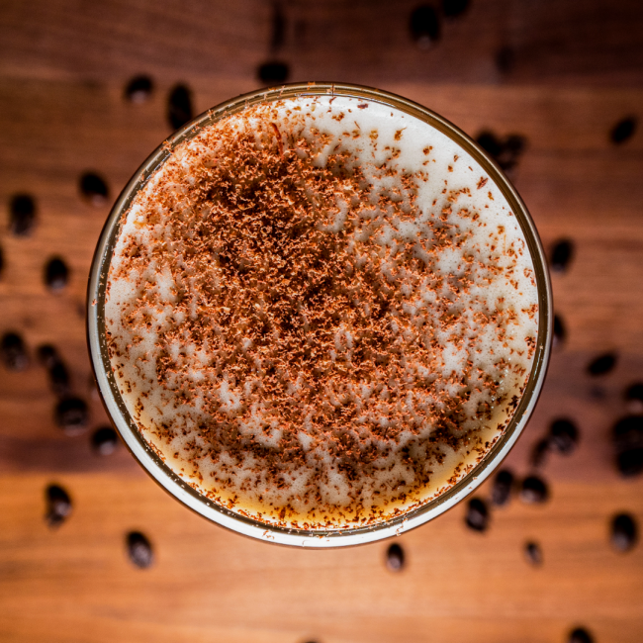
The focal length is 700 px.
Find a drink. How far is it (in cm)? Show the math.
Pixel: (322, 314)
Edge pixels: (188, 139), (453, 488)
Size in pixels = √((453 − 188)² + (488 − 139)²) = 438 px
Real size ≈ 7.6 cm
Distance = focal length × real size ÷ size in pixels = 700 × 7.6 ÷ 438 = 12.1 cm
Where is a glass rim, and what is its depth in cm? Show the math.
Pixel: (174, 478)
Edge pixels: (87, 335), (550, 331)
Size in pixels = √((550 − 87)² + (335 − 331)²) = 463 px
Real size ≈ 8.1 cm
Distance = focal length × real size ÷ size in pixels = 700 × 8.1 ÷ 463 = 12.2 cm
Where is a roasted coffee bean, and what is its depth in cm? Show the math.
Pixel: (56, 505)
Edge pixels: (56, 485), (56, 526)
Size in pixels = 526 − 485 = 41 px
Real size ≈ 1.0 cm
Distance = focal length × real size ÷ size in pixels = 700 × 1.0 ÷ 41 = 17.1 cm
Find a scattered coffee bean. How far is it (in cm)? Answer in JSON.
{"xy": [179, 107], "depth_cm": 15.9}
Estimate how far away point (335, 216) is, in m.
0.120
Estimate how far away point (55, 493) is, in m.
0.171
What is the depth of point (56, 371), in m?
0.167
